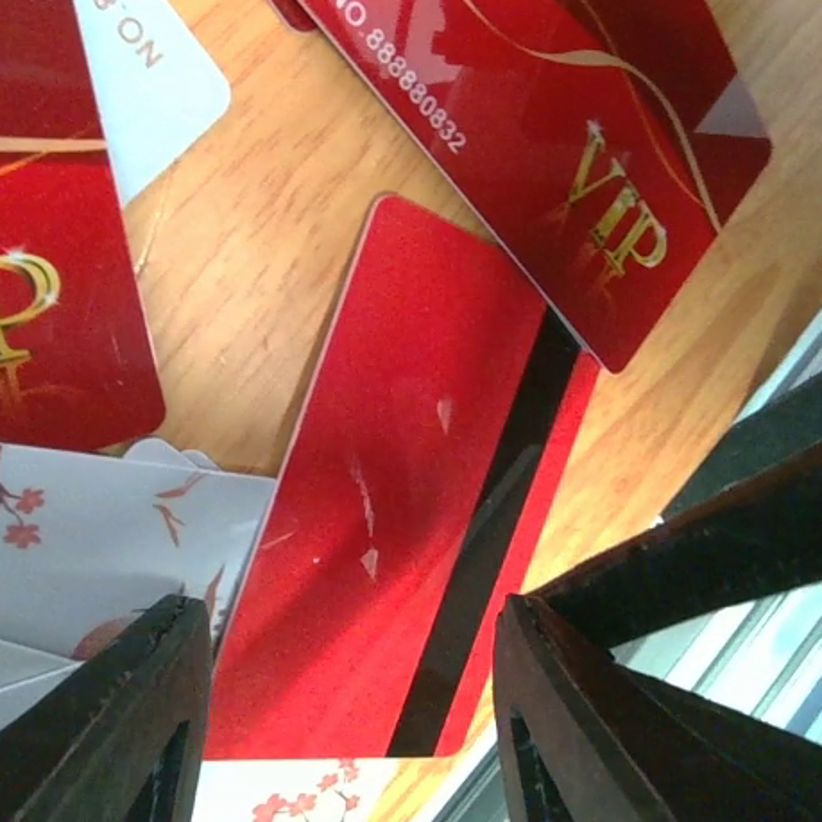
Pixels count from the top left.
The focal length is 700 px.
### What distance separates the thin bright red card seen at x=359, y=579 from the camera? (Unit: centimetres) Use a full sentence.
Looking through the camera, the thin bright red card seen at x=359, y=579 is about 10.9 centimetres away.

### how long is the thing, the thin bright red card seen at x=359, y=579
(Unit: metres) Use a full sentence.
The physical length of the thin bright red card seen at x=359, y=579 comes to roughly 0.086 metres.

